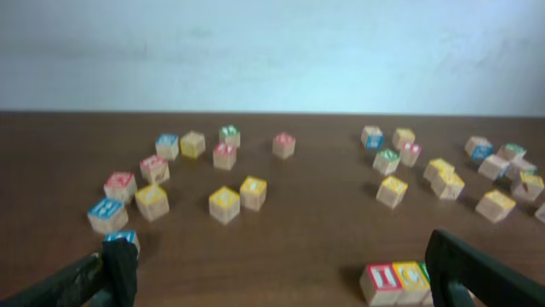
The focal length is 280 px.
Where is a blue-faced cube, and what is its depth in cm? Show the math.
Pixel: (371, 135)
Edge pixels: (372, 126), (372, 148)
Size in the image = 148 − 126 = 22 px
Physical size ≈ 4.6 cm
Depth = focal length × physical size / size in the image = 280 × 4.6 / 22 = 58.5 cm
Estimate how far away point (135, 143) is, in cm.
51.4
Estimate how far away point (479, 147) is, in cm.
55.6
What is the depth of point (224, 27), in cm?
54.5
